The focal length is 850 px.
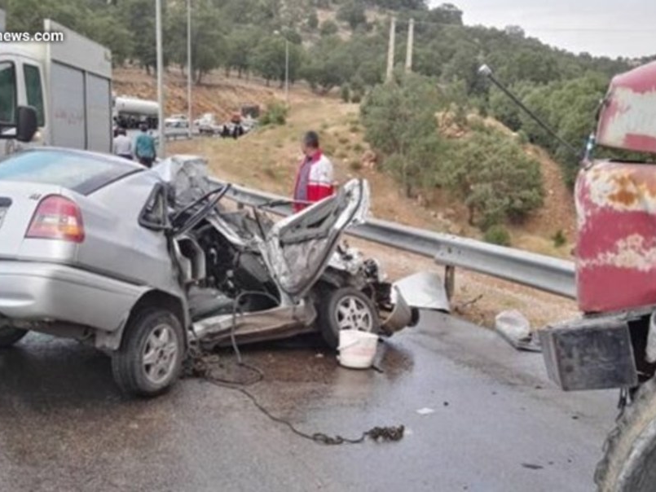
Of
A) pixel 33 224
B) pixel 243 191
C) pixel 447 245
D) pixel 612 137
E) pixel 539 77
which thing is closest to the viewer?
pixel 612 137

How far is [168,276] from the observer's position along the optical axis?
18.7 ft

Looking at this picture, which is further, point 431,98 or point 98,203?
point 431,98

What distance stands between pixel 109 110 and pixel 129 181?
10.0 metres

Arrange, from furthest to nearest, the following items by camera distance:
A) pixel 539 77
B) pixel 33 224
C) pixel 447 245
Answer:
1. pixel 539 77
2. pixel 447 245
3. pixel 33 224

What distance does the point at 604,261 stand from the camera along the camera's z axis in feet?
10.4

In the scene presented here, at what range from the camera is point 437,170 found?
4305 centimetres

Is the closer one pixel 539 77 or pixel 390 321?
pixel 390 321

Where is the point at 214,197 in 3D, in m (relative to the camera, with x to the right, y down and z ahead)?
(-0.87, -0.37, 6.61)

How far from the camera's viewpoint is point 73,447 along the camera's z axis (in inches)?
176

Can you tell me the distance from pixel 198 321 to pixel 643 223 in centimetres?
396

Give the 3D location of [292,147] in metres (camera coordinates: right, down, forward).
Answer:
(-1.96, -5.43, 47.08)

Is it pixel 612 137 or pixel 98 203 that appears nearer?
pixel 612 137

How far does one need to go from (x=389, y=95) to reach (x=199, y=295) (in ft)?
129

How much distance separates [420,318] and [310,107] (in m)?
60.4

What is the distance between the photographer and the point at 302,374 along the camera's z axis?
20.1 feet

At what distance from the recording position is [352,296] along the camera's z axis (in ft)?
22.4

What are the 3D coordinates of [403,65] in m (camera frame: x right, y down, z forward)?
(5.77, -13.74, 64.85)

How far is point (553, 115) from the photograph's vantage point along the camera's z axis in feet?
130

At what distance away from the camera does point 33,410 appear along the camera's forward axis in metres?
5.01

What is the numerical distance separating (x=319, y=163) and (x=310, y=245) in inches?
130

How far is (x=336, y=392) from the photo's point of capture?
572 cm

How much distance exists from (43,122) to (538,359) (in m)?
6.86
